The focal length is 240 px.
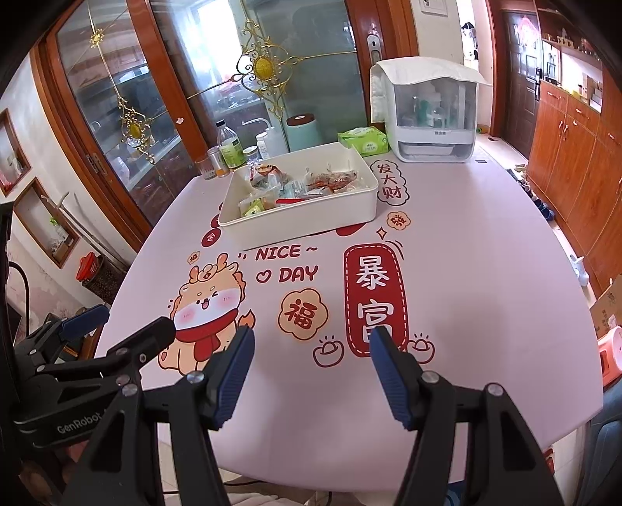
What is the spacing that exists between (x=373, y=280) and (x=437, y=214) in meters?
0.217

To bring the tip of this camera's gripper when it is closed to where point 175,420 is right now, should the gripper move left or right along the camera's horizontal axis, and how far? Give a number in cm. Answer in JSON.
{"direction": "left", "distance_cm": 4.3}

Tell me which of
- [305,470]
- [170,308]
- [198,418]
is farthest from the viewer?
[170,308]

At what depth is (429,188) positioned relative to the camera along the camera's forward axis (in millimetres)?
496

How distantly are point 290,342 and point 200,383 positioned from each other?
0.279 m

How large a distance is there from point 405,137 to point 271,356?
57.7 cm

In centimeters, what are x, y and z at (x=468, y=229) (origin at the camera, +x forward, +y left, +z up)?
(39.6, -31.3, 7.6)

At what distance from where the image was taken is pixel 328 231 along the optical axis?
47.0 centimetres

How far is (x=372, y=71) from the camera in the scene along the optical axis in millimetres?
471

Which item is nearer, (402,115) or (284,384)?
(284,384)

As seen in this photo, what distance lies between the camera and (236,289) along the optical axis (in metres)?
0.429

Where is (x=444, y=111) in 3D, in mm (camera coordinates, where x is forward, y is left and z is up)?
(441, -339, 401)

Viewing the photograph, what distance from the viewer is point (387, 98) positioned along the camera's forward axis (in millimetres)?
479

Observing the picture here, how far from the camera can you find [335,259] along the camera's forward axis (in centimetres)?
42.3

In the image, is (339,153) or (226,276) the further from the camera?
(339,153)

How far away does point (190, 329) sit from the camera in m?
0.391

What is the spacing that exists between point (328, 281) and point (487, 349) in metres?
0.282

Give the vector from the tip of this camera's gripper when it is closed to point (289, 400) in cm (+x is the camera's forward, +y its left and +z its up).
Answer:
(15.9, 3.2, -14.4)

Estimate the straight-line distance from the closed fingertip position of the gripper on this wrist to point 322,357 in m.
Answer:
0.209

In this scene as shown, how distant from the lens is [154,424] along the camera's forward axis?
0.196 feet

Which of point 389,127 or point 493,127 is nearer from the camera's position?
point 389,127

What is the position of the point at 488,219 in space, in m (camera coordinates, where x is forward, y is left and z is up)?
(0.402, -0.380, 0.105)

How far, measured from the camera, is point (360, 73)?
1.765 ft

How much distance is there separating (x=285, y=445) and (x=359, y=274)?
11.29 inches

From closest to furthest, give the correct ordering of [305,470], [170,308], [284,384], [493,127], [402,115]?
[305,470], [284,384], [170,308], [402,115], [493,127]

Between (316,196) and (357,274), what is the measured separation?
18.3cm

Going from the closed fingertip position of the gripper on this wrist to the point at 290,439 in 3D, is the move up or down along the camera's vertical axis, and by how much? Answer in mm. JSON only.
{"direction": "down", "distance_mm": 188}
